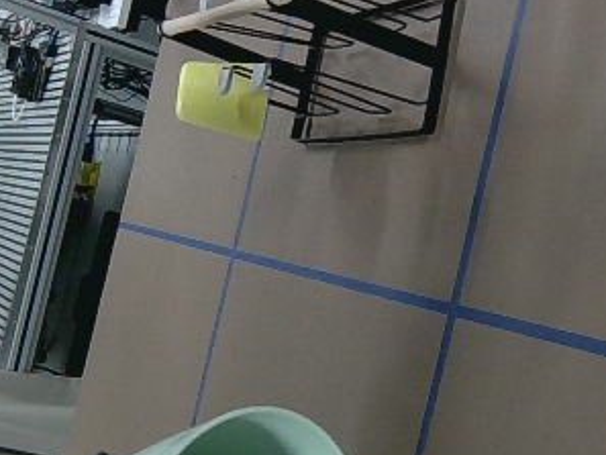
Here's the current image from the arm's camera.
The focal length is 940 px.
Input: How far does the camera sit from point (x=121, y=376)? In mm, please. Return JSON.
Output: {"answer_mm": 1379}
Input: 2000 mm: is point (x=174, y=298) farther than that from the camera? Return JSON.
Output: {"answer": false}
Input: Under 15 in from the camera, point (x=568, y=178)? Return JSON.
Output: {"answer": false}
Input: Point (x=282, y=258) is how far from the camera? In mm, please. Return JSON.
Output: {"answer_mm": 1041}
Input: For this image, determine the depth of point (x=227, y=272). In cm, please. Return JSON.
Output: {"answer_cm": 115.6}
